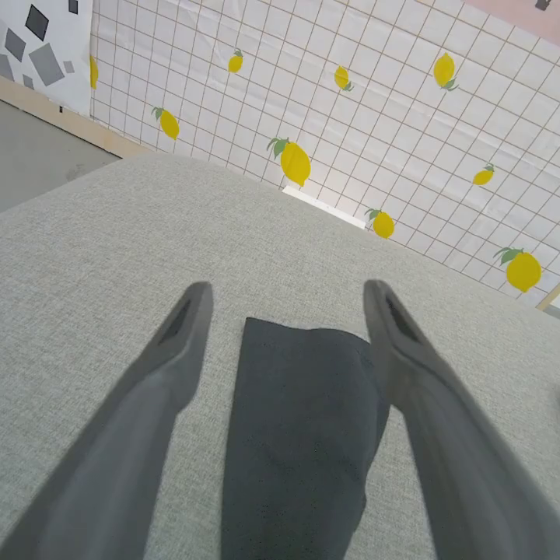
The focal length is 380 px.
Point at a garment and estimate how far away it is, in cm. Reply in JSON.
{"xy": [309, 405], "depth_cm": 21.5}
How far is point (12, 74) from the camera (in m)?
1.05
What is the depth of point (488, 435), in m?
0.08
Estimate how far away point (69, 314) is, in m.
0.23
